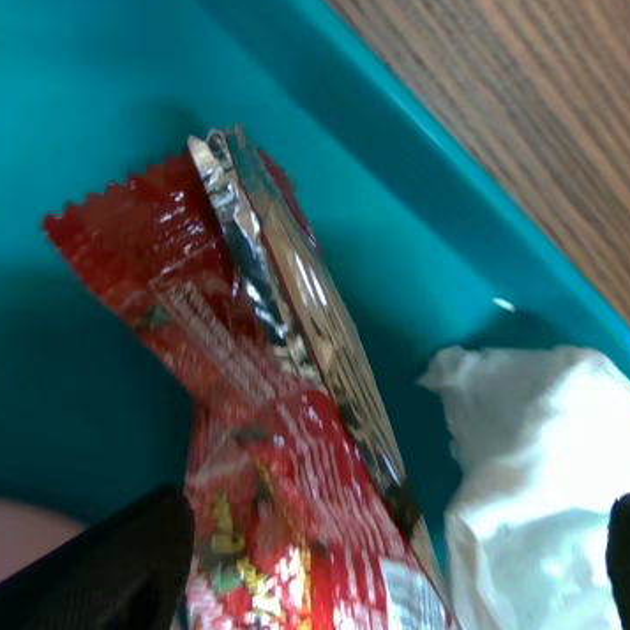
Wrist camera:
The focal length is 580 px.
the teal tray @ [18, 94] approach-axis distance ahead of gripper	38 mm
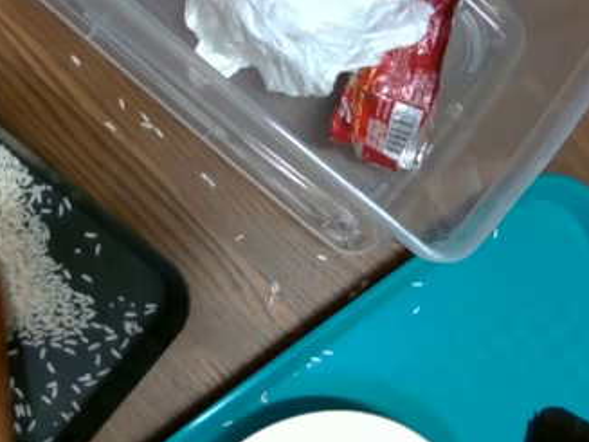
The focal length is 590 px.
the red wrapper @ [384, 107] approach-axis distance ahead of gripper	259 mm
